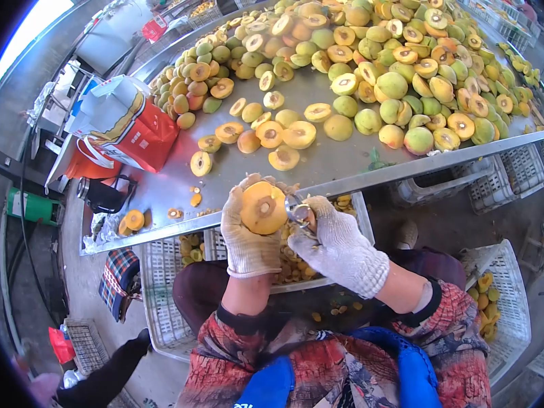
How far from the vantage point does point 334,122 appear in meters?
0.397

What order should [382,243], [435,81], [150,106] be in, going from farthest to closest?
[382,243], [150,106], [435,81]

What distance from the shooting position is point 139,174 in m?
0.622

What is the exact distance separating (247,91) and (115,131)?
0.385 meters

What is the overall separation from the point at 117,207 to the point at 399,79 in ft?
2.894

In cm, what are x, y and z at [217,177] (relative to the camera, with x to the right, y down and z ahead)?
(-13.3, -6.5, 49.5)

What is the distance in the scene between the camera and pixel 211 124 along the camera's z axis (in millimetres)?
547

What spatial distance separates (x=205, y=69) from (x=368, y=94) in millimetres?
459

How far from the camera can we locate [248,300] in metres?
0.261

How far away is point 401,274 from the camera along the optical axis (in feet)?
0.668

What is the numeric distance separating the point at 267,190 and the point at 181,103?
0.488 meters

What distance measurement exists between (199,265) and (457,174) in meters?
0.949

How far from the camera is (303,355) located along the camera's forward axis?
243 millimetres

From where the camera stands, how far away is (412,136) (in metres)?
0.329

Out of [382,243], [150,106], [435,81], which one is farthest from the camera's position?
[382,243]

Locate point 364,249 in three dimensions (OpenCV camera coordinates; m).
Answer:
(0.101, 0.051, 0.210)

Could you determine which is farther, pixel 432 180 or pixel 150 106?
pixel 432 180

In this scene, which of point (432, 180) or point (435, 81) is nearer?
point (435, 81)

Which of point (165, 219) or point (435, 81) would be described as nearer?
point (435, 81)

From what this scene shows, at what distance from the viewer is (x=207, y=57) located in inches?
20.20

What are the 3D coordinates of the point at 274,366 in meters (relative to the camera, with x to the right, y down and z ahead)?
(-0.001, 0.229, 0.227)

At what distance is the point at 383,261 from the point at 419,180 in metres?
0.686

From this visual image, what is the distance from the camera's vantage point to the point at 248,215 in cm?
26.9
